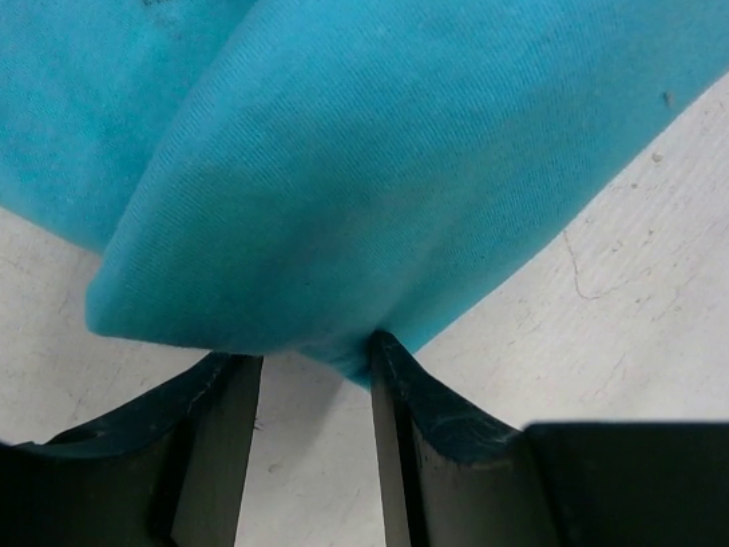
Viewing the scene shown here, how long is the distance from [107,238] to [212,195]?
0.05m

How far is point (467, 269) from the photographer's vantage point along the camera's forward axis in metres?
0.14

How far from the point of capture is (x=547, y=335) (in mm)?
176

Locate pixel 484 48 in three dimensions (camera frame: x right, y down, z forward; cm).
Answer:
(2.1, -4.0, 9.6)

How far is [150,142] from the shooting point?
0.12 m

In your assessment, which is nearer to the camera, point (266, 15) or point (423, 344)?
point (266, 15)

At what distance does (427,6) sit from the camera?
0.09m

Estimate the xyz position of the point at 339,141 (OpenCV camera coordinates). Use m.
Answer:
(-0.005, -0.024, 0.096)

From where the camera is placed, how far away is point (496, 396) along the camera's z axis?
0.596 feet

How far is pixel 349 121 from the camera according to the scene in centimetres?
9.4

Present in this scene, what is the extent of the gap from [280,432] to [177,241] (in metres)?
0.09

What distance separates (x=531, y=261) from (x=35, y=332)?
14.2 centimetres

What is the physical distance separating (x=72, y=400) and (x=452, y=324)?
114 mm

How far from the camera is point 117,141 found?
115 millimetres

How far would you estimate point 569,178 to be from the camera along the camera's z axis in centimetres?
12.7

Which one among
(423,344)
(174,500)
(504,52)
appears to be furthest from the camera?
(423,344)

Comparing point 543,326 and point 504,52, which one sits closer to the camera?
point 504,52

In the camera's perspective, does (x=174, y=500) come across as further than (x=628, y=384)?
No

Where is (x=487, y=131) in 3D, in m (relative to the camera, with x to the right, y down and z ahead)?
(0.024, -0.028, 0.105)

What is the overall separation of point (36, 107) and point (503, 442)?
115 millimetres

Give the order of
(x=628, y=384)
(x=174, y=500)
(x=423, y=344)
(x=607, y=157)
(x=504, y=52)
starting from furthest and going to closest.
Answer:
(x=628, y=384) → (x=423, y=344) → (x=607, y=157) → (x=504, y=52) → (x=174, y=500)

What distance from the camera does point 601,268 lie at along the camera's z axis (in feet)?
0.56

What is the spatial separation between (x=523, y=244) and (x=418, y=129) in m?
0.06
